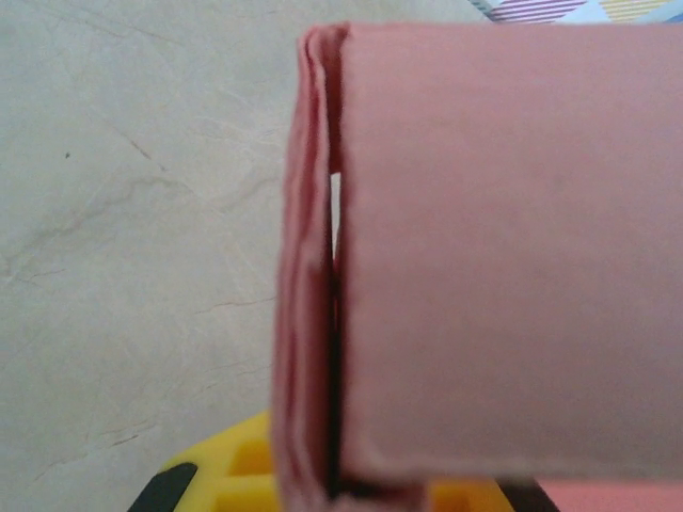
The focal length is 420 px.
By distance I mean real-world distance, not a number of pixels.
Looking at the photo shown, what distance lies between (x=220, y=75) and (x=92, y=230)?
0.341 feet

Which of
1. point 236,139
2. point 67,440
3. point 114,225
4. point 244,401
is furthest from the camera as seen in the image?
point 236,139

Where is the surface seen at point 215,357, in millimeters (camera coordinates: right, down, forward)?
(-52, 44, 182)

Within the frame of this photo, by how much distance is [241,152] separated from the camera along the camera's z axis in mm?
212

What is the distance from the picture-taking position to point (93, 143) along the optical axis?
0.542 feet

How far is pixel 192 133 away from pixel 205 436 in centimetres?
13.5

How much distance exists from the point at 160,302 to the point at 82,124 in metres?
0.08

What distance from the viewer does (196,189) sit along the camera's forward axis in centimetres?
19.2

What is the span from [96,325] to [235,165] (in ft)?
0.32

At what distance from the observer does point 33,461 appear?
5.29 inches

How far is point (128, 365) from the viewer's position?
0.520 feet

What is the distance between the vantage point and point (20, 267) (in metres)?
0.14

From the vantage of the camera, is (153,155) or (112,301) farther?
(153,155)

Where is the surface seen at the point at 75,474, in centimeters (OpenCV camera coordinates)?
(-8.9, 7.4, 14.1)

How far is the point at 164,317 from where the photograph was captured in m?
0.17

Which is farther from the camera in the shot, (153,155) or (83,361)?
(153,155)

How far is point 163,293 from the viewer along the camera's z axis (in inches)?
6.79

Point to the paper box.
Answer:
[502, 245]
